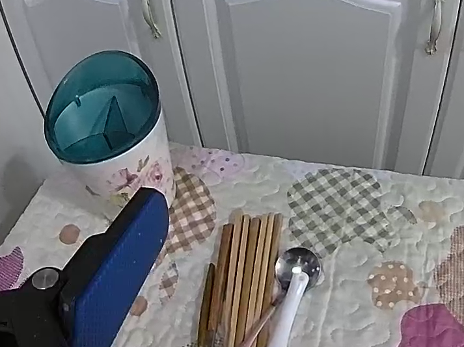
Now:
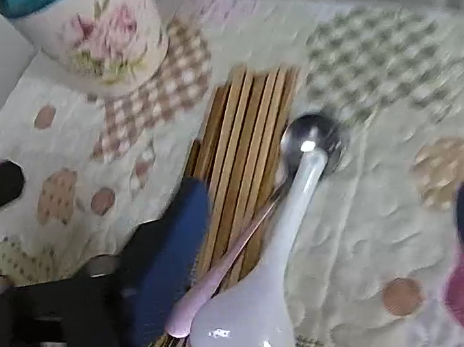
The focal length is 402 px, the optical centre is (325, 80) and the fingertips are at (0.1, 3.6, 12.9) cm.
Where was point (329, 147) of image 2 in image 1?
[310, 270]
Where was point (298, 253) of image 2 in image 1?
[294, 339]
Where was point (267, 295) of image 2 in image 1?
out of view
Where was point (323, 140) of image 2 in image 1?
[306, 265]
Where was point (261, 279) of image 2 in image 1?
out of view
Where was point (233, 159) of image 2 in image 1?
[241, 278]
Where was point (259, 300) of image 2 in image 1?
out of view
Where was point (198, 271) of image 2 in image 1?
out of view
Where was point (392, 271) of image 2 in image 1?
out of view
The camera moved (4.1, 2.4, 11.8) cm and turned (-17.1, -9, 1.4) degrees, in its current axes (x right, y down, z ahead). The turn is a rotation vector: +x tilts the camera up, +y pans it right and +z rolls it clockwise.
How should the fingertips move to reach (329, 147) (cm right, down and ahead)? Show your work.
In image 1: (310, 270)
Lens distortion: large, but it has little effect on this depth
With the camera's turn undone = (310, 270) rotated by (17.1, 9, -1.4) degrees = (375, 138)
Shift in x = 375 - 329 = 46 px
Pixels from centre = 375 - 325 = 50 px
Depth = (focal length * move right - pixels from centre * move ahead) / shift = (402 * 4.1 - 50 * 11.8) / 46 = (1648.2 - 590) / 46 = 1058.2 / 46 = 23.0 cm
Right of the camera = (x - centre x) * depth / focal length = (329 - 325) * 23.0 / 402 = 0.2 cm
Down from the camera = (y - centre y) * depth / focal length = (147 - 80) * 23.0 / 402 = 3.8 cm
From the fingertips = (right, down, depth) - fingertips = (0.2, 3.8, 23.0) - (0.1, 3.6, 12.9) = (0.1, 0.2, 10.1) cm
Between the fingers? no
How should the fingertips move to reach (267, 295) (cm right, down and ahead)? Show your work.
In image 1: out of view, so can't triangulate
Depth ≈ 18.8 cm
Right of the camera ≈ -3.0 cm
Down from the camera ≈ 11.3 cm
From the fingertips = (right, down, depth) - fingertips = (-3.0, 11.3, 18.8) - (0.1, 3.6, 12.9) = (-3.1, 7.7, 5.9) cm
Between the fingers? no
